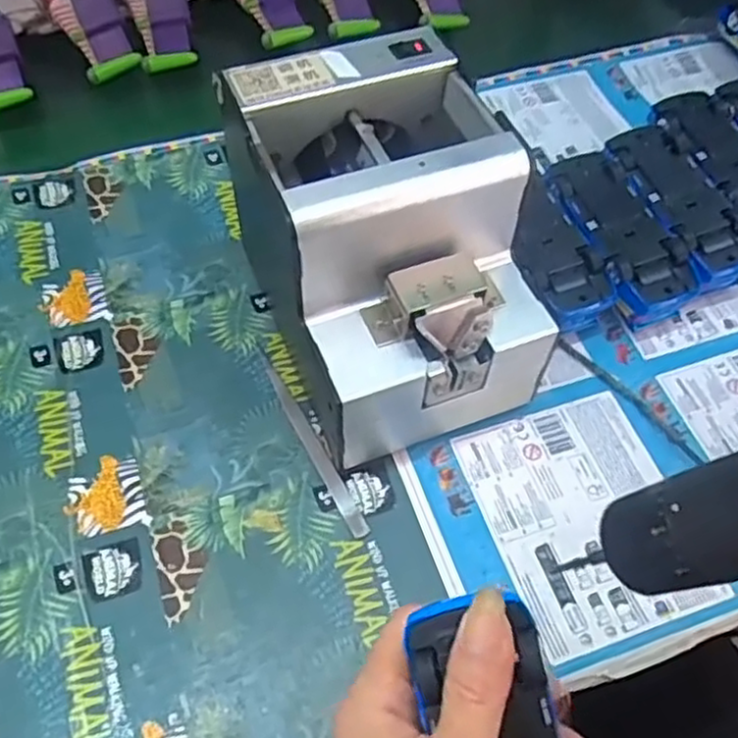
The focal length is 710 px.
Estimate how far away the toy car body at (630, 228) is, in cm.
47.4
